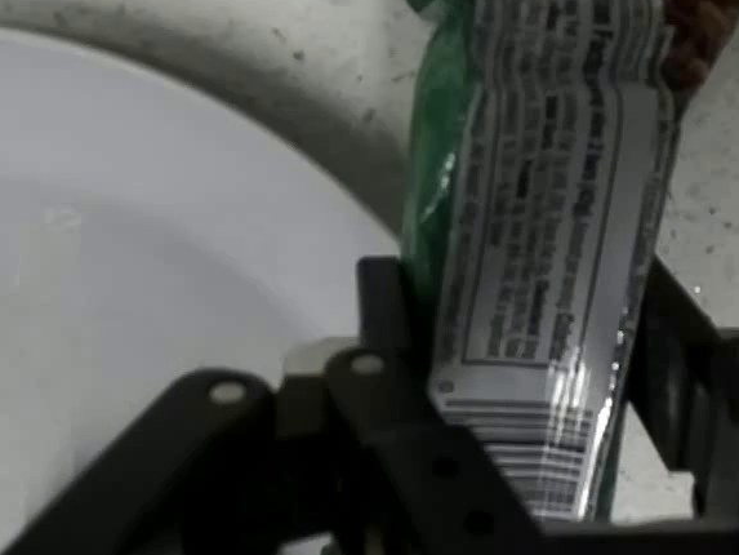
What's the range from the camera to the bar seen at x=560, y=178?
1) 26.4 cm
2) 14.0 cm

2

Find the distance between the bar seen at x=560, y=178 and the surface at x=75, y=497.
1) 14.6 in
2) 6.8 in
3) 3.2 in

3

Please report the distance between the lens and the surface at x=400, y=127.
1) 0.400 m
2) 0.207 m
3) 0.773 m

2

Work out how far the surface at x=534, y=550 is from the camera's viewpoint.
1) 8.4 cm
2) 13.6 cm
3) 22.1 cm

1

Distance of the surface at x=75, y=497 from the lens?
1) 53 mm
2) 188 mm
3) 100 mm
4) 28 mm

3

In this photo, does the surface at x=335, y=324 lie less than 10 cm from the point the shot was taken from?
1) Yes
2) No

2

